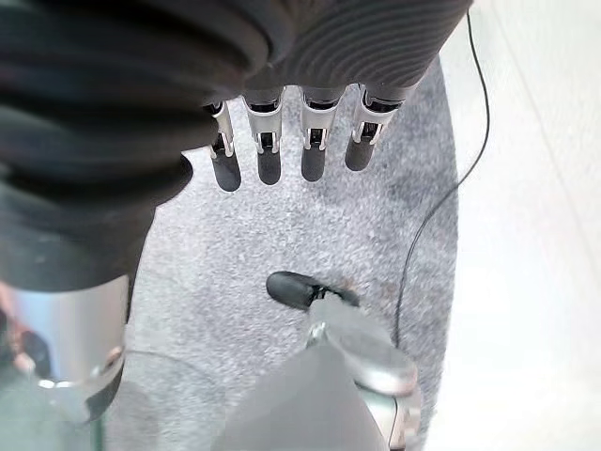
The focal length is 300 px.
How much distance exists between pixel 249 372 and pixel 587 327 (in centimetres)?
68.9

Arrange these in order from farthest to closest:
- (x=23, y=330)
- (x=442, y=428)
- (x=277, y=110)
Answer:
(x=442, y=428) → (x=277, y=110) → (x=23, y=330)

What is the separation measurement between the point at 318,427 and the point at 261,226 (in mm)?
530

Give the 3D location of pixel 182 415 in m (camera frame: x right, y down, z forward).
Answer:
(-0.213, 0.356, 0.613)

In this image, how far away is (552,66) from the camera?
0.686 meters

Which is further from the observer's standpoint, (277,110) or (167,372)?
(167,372)

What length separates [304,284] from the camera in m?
0.600

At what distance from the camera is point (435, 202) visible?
0.638m

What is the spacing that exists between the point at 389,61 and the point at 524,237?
0.721 metres

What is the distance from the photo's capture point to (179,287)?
25.85 inches

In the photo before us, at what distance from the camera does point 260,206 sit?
26.37 inches

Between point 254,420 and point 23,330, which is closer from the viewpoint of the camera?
point 23,330

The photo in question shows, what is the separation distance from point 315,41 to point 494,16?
0.953m

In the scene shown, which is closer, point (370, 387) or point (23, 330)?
point (23, 330)

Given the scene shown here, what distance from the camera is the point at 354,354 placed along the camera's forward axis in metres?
0.250

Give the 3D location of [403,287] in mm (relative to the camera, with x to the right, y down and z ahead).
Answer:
(243, 95, 621)

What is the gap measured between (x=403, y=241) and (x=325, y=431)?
1.784ft

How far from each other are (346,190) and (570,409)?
624mm

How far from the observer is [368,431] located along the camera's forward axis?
15.8 centimetres

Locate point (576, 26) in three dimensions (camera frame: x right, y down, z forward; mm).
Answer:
(708, -527, 703)

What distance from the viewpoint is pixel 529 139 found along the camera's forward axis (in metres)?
0.660

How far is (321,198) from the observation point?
0.659 metres

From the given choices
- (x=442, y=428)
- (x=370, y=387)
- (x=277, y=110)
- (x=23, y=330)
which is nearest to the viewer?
(x=23, y=330)
